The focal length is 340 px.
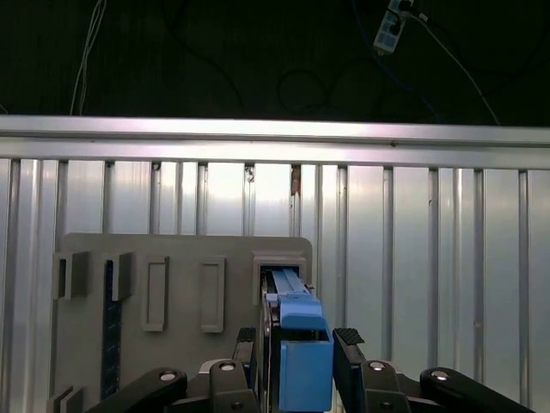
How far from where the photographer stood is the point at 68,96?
113.3 cm

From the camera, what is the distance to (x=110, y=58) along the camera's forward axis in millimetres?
1140

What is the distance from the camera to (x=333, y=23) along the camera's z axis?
1149 millimetres

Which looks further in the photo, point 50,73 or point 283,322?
point 50,73

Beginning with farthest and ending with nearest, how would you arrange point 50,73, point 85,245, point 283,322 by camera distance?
point 50,73 > point 85,245 > point 283,322

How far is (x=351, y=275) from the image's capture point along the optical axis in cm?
29.0

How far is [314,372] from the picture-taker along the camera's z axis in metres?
0.129

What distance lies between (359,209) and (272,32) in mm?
1048

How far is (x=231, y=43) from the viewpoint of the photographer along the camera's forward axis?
114.3 centimetres

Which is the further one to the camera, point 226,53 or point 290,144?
point 226,53

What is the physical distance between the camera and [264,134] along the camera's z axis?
0.954 feet

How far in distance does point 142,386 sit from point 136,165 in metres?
0.225

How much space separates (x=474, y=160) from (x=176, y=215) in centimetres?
26.2

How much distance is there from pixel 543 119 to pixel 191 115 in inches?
47.32

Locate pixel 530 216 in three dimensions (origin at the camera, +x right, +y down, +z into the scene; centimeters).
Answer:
(22.5, 0.4, 29.5)

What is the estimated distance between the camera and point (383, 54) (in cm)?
115.0

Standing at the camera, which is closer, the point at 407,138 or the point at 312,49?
the point at 407,138

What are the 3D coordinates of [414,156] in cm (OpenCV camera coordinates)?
(12.3, -4.8, 29.5)

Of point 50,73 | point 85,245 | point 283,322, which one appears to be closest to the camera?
point 283,322

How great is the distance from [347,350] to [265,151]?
0.649ft

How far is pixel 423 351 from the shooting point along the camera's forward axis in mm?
288

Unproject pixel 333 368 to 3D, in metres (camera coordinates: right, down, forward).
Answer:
(0.023, 0.060, 0.131)

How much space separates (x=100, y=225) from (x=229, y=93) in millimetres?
942
